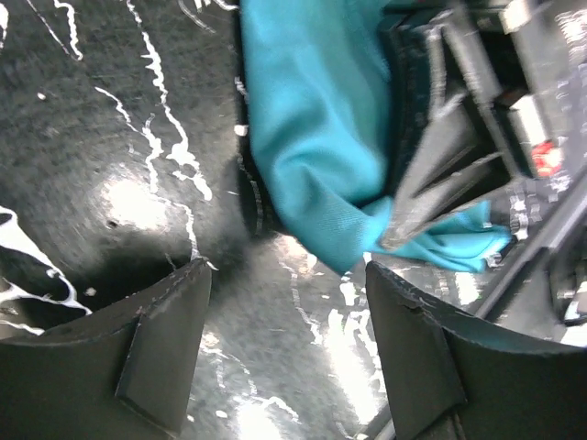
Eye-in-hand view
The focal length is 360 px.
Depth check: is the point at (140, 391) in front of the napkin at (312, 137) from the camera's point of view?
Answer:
Yes
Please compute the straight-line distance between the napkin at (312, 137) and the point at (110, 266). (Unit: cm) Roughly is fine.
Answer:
10
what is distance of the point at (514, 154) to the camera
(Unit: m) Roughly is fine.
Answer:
0.17
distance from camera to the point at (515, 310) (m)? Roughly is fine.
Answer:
0.34
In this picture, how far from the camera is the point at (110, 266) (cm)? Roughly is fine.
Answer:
14
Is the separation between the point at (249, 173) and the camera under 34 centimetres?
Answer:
Yes
